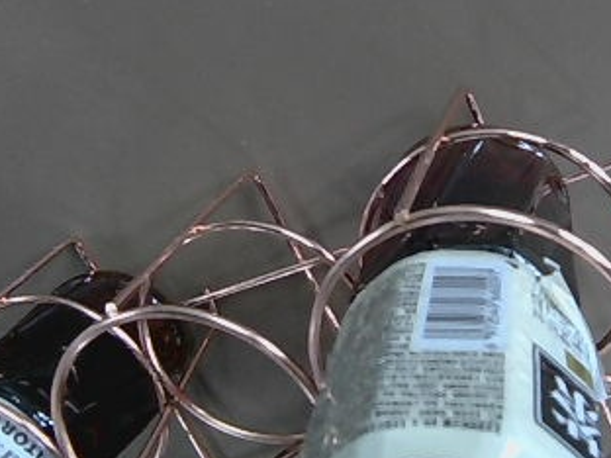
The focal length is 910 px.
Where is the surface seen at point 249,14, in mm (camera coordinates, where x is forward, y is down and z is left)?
(324, -77, 20)

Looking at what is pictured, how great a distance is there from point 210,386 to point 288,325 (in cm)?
4.9

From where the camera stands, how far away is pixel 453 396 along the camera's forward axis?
0.582 feet

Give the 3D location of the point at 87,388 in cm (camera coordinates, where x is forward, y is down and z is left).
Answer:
(31.0, 5.3, 7.3)

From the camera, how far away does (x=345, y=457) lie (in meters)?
0.176

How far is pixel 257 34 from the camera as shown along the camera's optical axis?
0.327 meters

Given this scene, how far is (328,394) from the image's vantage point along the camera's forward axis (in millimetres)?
200

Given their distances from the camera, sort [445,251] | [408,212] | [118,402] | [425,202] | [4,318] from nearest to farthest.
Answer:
[445,251], [408,212], [425,202], [118,402], [4,318]

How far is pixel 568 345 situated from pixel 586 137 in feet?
0.445

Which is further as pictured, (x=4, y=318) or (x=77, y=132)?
(x=4, y=318)

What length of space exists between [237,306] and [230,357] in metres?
0.026

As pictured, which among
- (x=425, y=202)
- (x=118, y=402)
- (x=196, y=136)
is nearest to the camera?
(x=425, y=202)

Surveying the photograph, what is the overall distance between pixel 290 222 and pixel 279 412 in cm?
9.1

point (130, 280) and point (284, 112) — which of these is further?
point (130, 280)

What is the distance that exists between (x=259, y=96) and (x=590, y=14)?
0.400 ft

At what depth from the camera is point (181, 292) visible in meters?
0.381

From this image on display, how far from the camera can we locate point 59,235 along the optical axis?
381 mm

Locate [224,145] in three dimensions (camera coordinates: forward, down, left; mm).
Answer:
(349, -32, 31)

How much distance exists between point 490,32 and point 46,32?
6.51 inches

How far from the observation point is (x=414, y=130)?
33.0 centimetres

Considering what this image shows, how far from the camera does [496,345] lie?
191mm

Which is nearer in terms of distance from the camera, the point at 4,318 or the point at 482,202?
the point at 482,202

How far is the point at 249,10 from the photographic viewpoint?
1.062ft
